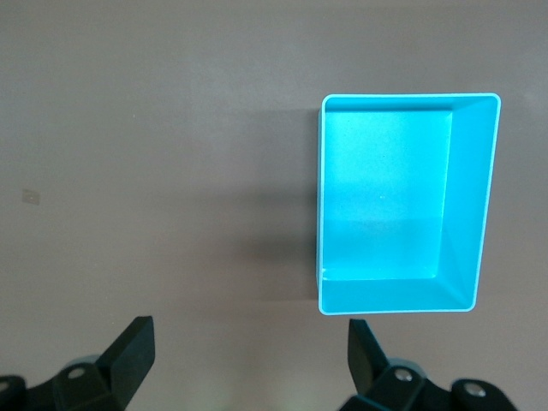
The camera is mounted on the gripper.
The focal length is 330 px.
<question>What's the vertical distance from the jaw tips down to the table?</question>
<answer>Approx. 406 mm.</answer>
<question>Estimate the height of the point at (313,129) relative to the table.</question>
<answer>Approx. 0 mm.</answer>
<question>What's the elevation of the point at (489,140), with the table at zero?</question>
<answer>Approx. 92 mm.</answer>
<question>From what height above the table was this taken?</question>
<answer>Approx. 555 mm.</answer>
